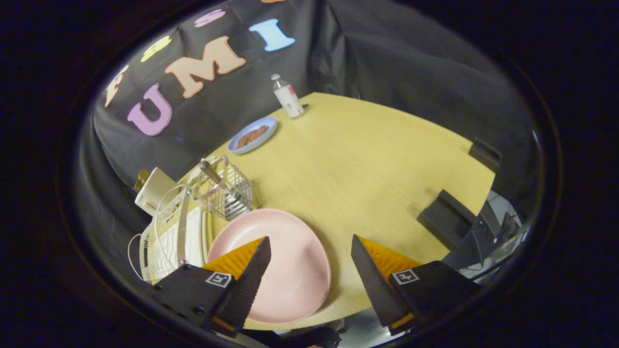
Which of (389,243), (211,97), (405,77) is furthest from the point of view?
(211,97)

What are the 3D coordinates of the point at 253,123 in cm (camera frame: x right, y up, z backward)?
(-24.3, 26.7, -58.6)

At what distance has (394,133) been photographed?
0.323 m

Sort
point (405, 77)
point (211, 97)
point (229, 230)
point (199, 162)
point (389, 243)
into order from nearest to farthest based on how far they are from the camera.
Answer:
point (389, 243) → point (229, 230) → point (405, 77) → point (211, 97) → point (199, 162)

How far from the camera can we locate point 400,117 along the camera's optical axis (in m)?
0.356

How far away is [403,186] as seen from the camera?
0.771ft

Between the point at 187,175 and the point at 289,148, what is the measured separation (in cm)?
62.9

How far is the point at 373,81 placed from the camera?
64.2cm

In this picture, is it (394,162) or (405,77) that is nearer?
(394,162)

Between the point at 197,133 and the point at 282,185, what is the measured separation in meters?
0.704

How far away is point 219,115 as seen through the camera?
0.648m

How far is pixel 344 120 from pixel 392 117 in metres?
0.142

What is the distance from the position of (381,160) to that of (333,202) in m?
0.134

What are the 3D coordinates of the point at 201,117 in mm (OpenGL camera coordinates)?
(-567, 371, -604)

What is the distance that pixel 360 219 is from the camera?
0.227m

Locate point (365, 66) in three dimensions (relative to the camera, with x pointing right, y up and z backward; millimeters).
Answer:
(284, 695, -593)

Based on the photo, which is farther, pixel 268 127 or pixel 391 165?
pixel 268 127

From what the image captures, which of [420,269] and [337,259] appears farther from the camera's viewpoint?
[337,259]

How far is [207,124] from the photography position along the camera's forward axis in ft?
2.119

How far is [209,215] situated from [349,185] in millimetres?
357

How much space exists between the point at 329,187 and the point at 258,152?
284 mm

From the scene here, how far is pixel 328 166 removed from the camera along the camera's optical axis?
1.058 feet

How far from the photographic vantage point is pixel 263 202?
1.035 feet
